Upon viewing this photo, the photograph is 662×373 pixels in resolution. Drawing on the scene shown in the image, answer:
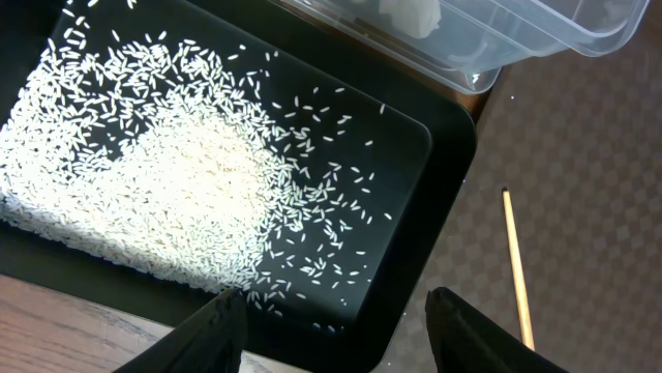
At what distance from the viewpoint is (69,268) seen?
19.5cm

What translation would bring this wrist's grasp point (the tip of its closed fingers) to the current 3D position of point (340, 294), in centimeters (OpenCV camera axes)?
(0.6, 4.4, 14.6)

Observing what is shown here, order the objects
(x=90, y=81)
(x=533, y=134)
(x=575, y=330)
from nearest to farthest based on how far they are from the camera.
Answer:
(x=90, y=81) < (x=533, y=134) < (x=575, y=330)

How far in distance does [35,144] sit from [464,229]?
0.948 ft

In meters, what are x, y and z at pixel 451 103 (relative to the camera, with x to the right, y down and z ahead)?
(0.072, -0.052, 0.206)

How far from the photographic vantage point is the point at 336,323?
243mm

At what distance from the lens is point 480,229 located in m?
0.258

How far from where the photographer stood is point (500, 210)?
0.260 meters

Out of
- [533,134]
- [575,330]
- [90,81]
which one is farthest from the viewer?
[575,330]

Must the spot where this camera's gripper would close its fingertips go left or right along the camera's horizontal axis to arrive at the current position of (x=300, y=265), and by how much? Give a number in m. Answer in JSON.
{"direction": "left", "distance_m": 0.022}

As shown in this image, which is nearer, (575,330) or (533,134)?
(533,134)

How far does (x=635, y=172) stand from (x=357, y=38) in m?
0.262

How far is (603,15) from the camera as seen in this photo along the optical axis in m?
0.154

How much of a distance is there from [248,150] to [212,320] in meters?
0.160

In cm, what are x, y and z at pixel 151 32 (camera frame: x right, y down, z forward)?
(-11.2, -9.5, 20.4)

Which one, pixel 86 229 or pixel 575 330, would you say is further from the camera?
pixel 575 330

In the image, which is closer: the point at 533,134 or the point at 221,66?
the point at 221,66

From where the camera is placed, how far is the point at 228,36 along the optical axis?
21.3cm

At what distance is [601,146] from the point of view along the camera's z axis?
0.897 feet

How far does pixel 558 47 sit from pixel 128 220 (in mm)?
258

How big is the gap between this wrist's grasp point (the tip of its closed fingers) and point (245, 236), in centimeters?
14.2

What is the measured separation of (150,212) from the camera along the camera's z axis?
213 millimetres

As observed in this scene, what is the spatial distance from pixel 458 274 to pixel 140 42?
0.887 ft

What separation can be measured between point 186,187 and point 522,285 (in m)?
0.265

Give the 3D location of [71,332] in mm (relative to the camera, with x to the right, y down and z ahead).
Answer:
(-167, 93, 212)

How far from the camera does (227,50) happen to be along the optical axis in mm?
213

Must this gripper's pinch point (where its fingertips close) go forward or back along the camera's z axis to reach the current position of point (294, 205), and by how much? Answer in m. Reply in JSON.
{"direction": "forward", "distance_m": 0.135}
